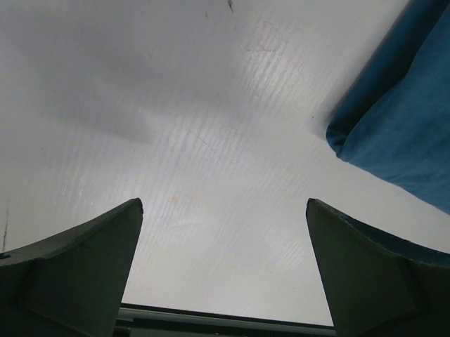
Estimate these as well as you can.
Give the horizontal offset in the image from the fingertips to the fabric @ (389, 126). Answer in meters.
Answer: right: 0.115
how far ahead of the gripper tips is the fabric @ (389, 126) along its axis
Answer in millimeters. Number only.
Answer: 60
